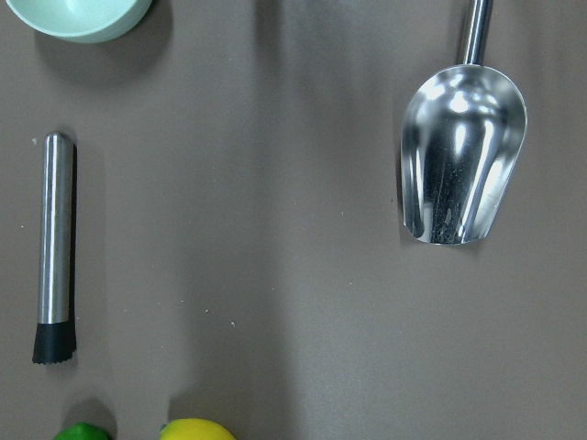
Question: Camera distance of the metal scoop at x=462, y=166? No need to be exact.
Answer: 35 cm

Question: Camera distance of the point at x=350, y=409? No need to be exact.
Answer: 38 cm

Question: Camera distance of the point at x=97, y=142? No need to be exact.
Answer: 40 cm

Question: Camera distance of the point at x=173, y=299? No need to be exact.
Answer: 39 cm

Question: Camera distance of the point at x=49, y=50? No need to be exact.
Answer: 40 cm

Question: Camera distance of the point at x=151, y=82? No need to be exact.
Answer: 39 cm

